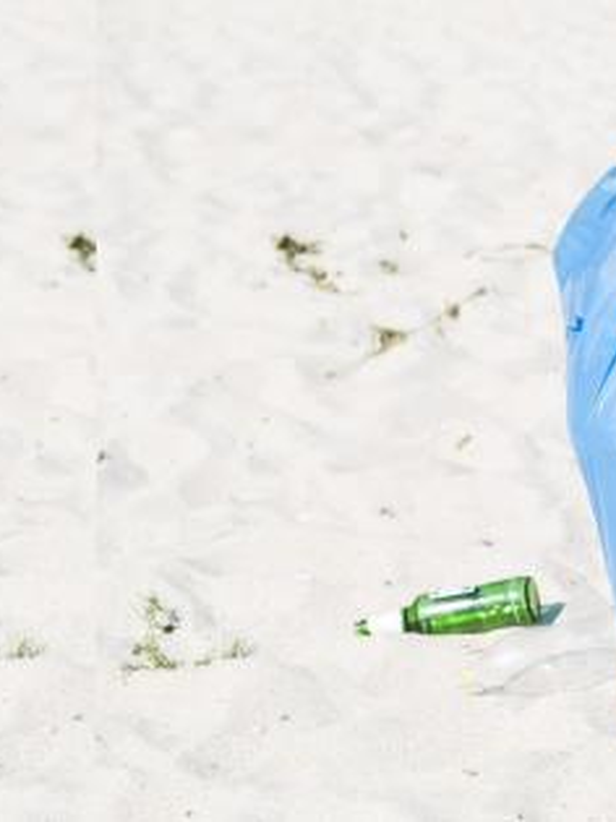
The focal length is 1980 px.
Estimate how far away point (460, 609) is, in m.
3.096
